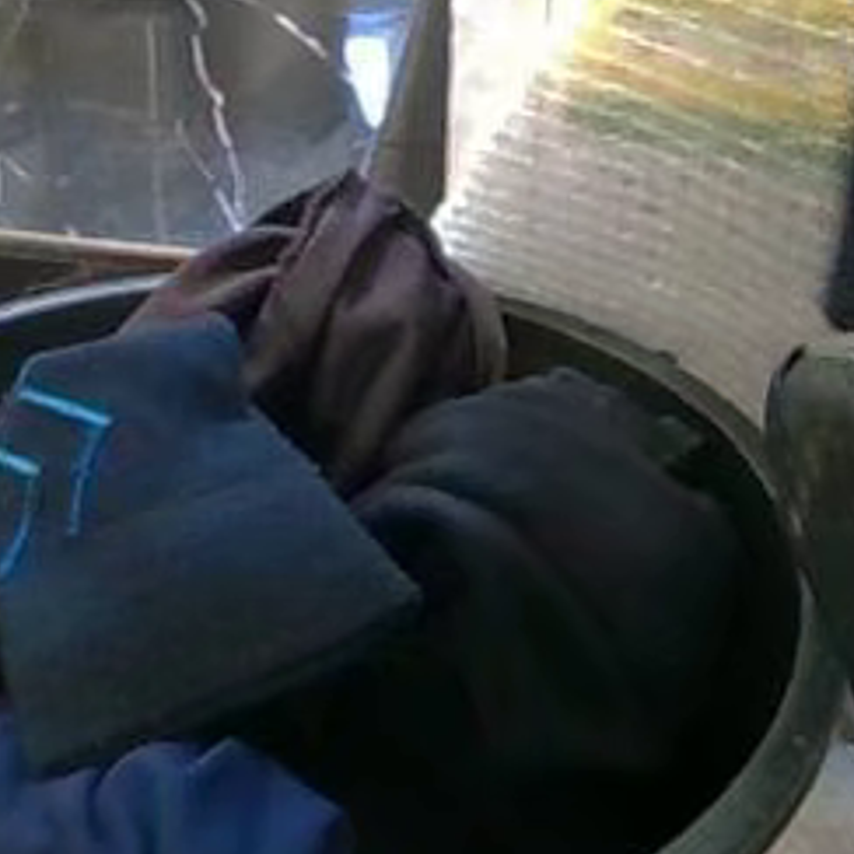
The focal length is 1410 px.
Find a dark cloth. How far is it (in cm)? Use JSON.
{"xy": [365, 327], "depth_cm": 35.0}
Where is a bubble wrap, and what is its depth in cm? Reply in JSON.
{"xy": [656, 194], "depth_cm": 35.6}
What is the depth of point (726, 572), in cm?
31.5
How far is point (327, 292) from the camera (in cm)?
35.1
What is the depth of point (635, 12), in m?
0.335
